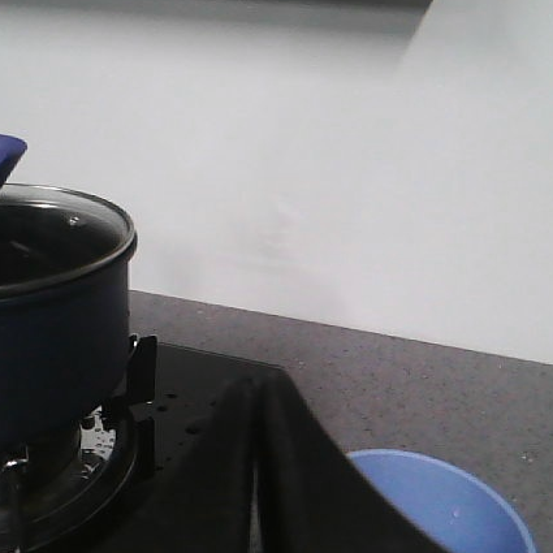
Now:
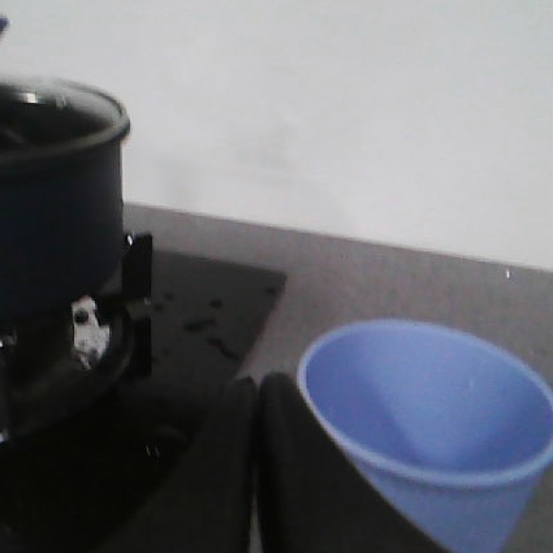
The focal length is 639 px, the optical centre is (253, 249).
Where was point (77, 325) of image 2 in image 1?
[83, 430]
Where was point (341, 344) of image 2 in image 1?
hidden
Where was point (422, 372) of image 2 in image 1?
[412, 502]
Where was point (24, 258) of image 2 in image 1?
[39, 384]
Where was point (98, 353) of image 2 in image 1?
[103, 459]
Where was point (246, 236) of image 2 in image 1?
[246, 326]
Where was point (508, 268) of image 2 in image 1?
[500, 360]
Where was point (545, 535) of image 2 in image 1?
out of view
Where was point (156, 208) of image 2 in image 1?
[160, 297]
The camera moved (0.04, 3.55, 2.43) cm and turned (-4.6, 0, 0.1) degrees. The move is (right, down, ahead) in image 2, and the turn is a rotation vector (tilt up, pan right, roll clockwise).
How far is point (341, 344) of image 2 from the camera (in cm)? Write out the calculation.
In image 1: hidden, so can't triangulate
Depth ≈ 25.2 cm
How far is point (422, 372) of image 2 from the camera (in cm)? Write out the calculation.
In image 1: (412, 502)
Lens distortion: small
Without the rotation = (412, 502) rotated by (4.6, 0, -0.1) degrees = (408, 444)
Parallax in y = 444 − 372 = 72 px
Pixels from centre = 444 − 249 = 195 px
Depth = (focal length × move down − pixels from centre × move ahead) / parallax = (639 × 3.55 − 195 × 2.43) / 72 = (2268.45 − 473.85) / 72 = 1794.6 / 72 = 24.9 cm
